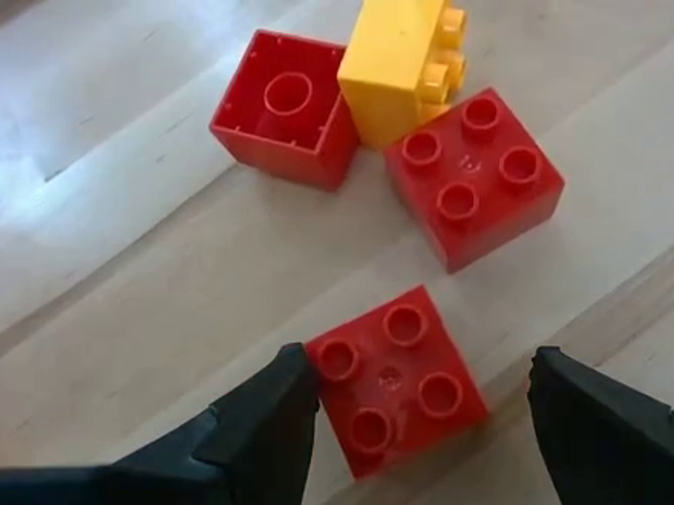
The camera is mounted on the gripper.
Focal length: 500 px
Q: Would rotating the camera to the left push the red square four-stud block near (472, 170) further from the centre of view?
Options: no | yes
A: yes
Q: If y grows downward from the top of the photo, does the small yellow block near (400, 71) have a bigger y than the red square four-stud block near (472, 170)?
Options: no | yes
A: no
